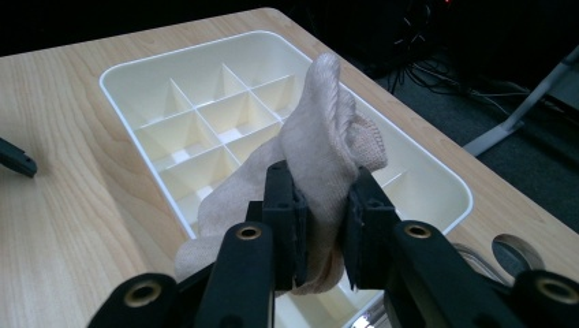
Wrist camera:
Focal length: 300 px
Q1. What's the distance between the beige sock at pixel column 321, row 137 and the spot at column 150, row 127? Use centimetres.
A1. 23.6 centimetres

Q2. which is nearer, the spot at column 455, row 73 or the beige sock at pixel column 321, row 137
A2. the beige sock at pixel column 321, row 137

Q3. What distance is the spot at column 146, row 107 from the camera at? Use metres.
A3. 0.320 metres

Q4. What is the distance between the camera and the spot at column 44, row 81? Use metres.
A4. 0.369 metres

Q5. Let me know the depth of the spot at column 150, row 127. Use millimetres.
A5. 278 millimetres

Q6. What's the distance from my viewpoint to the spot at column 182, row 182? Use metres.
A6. 0.266 metres

